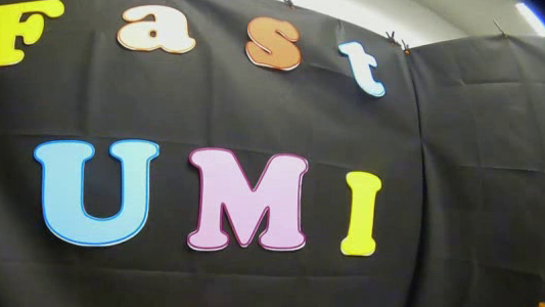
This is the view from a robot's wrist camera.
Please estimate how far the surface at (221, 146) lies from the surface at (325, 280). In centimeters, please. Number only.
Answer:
60.9
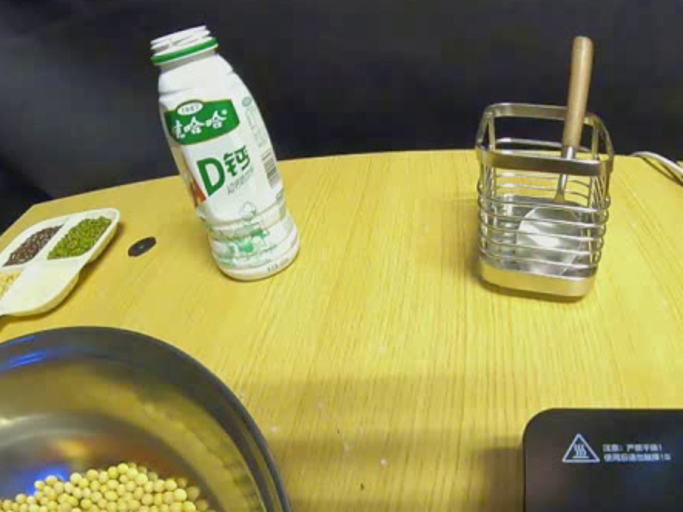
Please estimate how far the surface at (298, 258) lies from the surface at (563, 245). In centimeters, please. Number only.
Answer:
19.4
